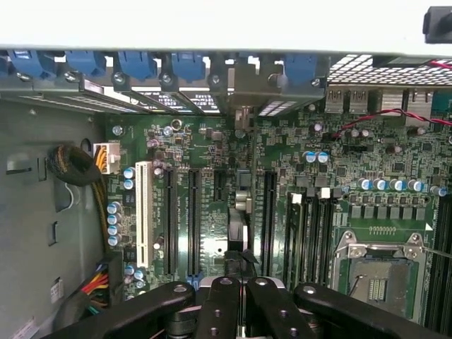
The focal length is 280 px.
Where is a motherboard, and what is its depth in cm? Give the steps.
Position in the image: (335, 206)
Edge pixels: (108, 191), (447, 219)
Apparent size = sqrt((447 - 108)^2 + (219 - 191)^2) = 340 px
True size ≈ 28.0 cm
Depth = focal length * true size / apparent size = 280 * 28.0 / 340 = 23.1 cm
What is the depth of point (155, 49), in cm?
7.4
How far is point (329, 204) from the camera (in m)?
0.223
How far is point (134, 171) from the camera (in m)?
0.228
